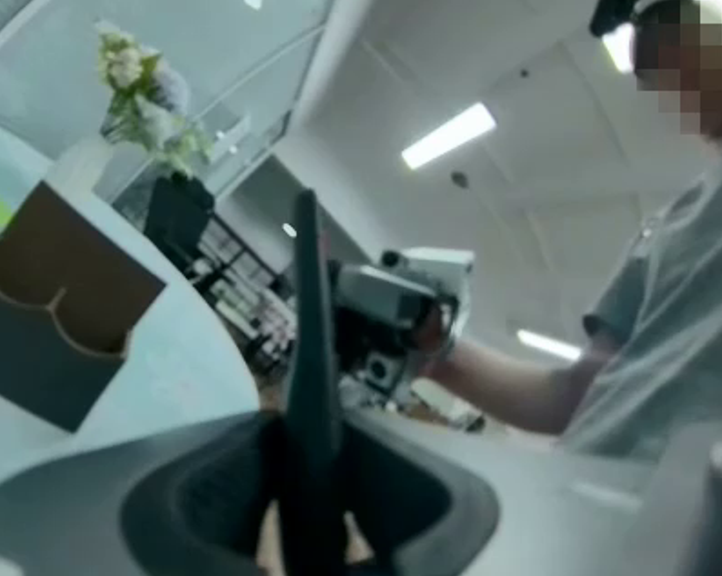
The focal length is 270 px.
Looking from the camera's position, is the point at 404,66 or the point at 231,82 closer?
the point at 231,82

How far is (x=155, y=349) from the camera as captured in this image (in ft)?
1.247

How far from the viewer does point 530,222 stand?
325.6cm

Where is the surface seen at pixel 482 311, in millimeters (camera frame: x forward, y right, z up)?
(4993, 2238, -438)

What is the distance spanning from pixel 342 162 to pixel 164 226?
2934 millimetres

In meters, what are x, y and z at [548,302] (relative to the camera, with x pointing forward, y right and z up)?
(3.986, 2.894, -0.242)

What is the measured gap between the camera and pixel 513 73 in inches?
79.32

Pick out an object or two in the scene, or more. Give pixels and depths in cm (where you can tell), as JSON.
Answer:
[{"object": "container", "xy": [44, 306]}, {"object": "remote", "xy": [306, 355], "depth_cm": 9.3}]

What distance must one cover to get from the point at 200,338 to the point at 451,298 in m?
0.579

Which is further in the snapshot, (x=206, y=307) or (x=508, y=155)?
(x=508, y=155)

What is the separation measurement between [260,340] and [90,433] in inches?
123.54

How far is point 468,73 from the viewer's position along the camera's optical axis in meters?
2.236

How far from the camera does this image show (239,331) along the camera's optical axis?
3199 millimetres

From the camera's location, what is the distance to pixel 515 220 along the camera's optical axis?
3.367 meters

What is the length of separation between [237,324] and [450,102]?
3.522 metres

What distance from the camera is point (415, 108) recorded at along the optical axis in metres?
2.776

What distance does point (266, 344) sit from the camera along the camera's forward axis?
9.944 feet

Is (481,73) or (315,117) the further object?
(315,117)
